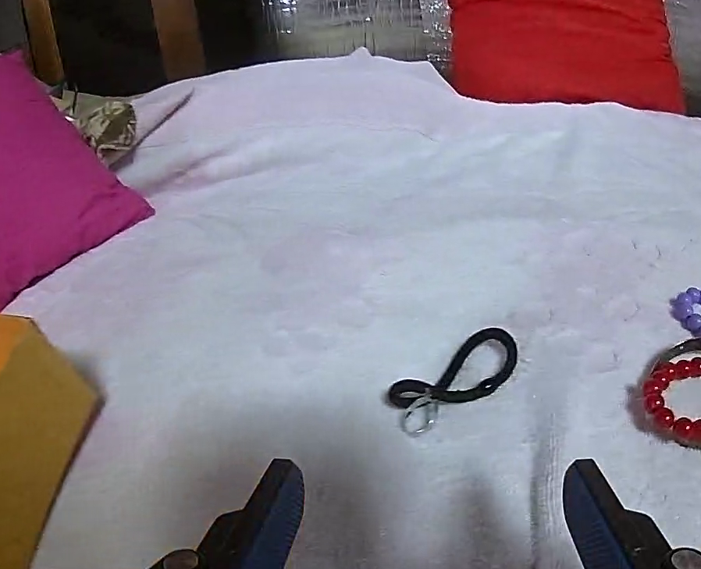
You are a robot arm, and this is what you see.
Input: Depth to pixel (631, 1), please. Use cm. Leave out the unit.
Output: 63.3
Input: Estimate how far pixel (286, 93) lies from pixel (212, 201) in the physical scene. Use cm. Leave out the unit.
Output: 19.6
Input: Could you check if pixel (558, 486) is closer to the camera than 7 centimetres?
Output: no
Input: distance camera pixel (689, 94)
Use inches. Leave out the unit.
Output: 30.4
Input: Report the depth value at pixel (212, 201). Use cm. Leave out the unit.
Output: 46.3
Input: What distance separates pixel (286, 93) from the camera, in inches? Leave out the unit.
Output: 22.4
